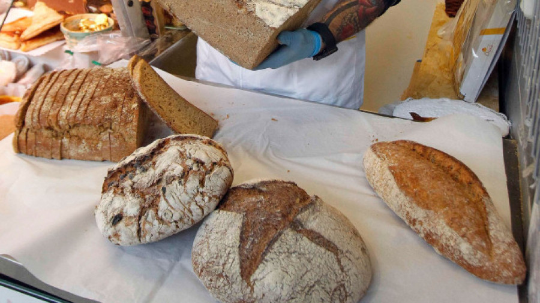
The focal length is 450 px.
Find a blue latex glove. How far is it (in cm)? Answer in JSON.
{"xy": [293, 48], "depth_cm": 90.3}
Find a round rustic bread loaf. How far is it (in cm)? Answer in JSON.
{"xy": [163, 188], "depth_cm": 68.9}
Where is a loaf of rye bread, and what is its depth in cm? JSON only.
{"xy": [445, 208], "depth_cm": 70.4}
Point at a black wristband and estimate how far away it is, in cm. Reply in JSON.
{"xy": [325, 39], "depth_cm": 94.3}
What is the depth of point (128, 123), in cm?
86.9
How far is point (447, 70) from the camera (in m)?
1.299
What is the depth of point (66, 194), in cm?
80.5
